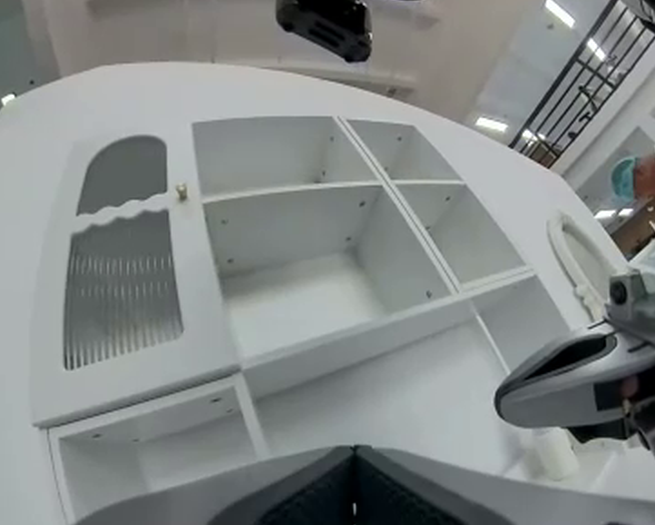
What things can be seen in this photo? A white cabinet with open compartments and a door, robot gripper parts, a dark metal railing and ceiling lights are in view.
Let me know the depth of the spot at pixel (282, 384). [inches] 19.4 inches
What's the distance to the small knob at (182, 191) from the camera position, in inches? 18.2 inches
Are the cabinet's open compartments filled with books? No, there are no books in them.
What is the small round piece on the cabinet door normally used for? It is used for pulling the door open and pushing it shut.
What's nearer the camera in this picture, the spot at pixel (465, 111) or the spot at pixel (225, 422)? the spot at pixel (225, 422)
